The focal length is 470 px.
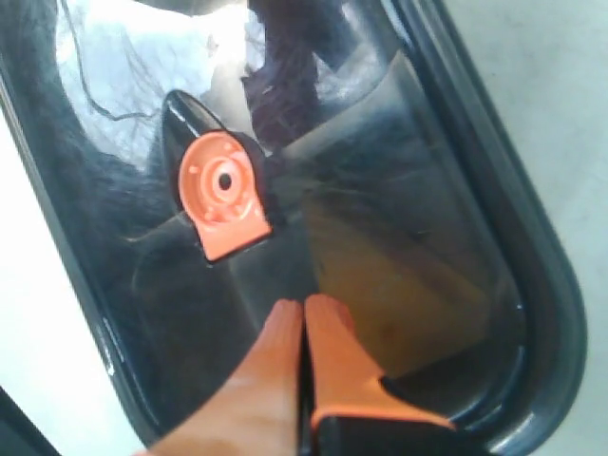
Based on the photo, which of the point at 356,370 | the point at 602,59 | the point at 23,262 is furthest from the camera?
the point at 23,262

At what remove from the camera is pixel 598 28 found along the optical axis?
0.135 meters

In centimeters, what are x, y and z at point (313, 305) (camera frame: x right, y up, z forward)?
(0.3, -2.3, 11.1)

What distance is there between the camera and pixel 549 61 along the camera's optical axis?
0.142m

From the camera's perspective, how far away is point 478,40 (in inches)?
5.89

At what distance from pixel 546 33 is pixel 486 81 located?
20mm

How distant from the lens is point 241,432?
2.54 inches

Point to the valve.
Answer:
(223, 191)

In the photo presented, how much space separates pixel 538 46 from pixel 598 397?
0.112 metres

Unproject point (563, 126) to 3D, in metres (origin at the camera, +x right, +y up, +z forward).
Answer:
(0.079, 0.024, 0.143)

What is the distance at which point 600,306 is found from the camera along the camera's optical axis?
0.146 m

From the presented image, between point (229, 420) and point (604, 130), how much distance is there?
13.3 cm

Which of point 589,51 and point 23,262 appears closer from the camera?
point 589,51

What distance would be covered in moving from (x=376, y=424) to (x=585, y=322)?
0.373 ft

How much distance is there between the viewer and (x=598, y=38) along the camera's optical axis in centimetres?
13.5

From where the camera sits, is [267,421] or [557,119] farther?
[557,119]

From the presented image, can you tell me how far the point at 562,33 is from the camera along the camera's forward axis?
13.9cm

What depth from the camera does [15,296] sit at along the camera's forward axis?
301mm
